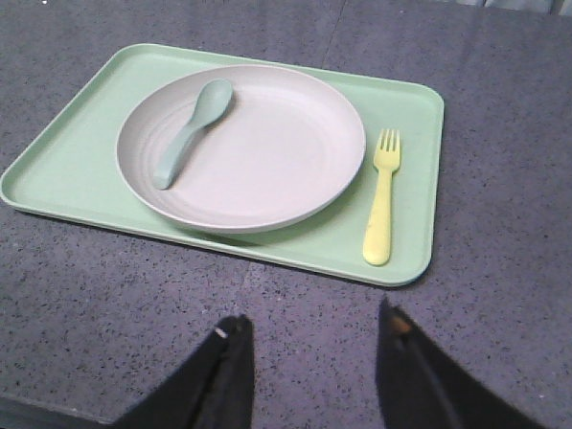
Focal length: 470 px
The forward offset of the teal spoon near (216, 95) from the gripper's fingertips along the tool axis is 40.4 cm.
For the fingertips to be even with the plate near (284, 152), the arm must advance 35.4 cm.
The remaining forward travel before the fingers are even with the fork near (377, 237) is 25.6 cm.
The in-plane displacement between the gripper axis and the teal spoon near (216, 95) amounts to 9.7 cm left and 1.9 cm up.
Taken left-right from the claw, the fork near (377, 237) is located 5.5 cm right.
The light-green tray near (64, 177) lies roughly 39.4 cm from the fingertips.
